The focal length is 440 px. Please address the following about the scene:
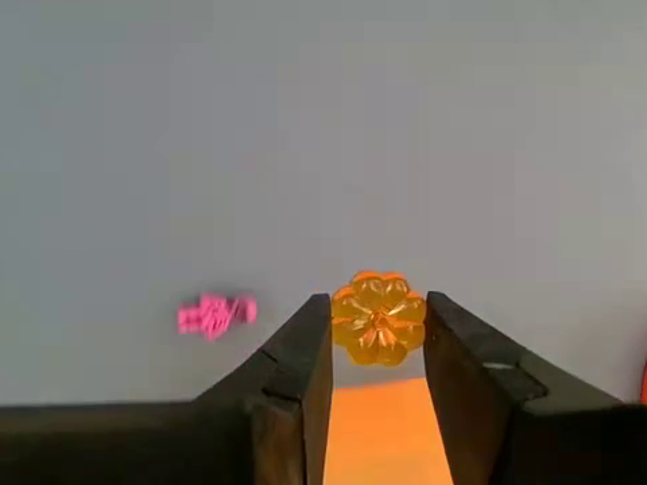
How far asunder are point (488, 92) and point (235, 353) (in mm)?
197

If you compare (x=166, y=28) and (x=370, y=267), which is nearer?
(x=166, y=28)

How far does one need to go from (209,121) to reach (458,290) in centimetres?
16.5

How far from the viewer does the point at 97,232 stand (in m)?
0.191

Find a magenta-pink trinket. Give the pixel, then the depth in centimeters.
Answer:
(214,314), 20.1 centimeters

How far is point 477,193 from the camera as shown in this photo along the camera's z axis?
250 mm

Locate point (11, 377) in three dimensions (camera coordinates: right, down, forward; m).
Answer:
(-0.132, 0.057, 0.189)

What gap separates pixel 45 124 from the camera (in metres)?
0.179

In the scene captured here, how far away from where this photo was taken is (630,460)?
0.135ft

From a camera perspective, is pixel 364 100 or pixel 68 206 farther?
pixel 364 100

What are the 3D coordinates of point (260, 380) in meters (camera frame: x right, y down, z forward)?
(-0.009, 0.020, 0.063)

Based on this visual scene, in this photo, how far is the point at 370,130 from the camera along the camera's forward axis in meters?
0.223

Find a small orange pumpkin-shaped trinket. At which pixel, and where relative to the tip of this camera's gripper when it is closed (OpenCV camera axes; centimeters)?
(378,319), offset (-0.2, 0.0, -0.8)

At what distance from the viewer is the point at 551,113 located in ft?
0.848

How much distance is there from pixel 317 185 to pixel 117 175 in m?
0.090

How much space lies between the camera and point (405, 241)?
0.239m

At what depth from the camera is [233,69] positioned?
0.651 ft

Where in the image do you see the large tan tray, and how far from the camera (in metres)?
[375, 431], 0.250 metres

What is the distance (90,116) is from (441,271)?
190 mm

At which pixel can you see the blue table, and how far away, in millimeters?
(343, 135), 219 millimeters

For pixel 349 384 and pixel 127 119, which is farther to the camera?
pixel 349 384
